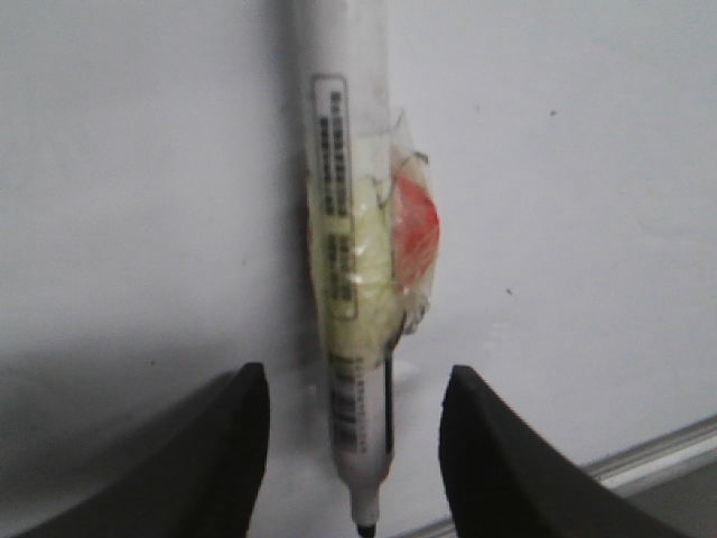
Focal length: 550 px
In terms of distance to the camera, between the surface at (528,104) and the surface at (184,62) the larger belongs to the surface at (528,104).
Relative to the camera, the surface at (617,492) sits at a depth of 18.4 cm.
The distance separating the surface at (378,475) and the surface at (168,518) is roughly 6.5 cm.
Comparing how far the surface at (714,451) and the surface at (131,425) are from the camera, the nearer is the surface at (131,425).
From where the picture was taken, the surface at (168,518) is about 6.3 cm away.
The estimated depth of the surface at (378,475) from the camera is 11.9 cm.
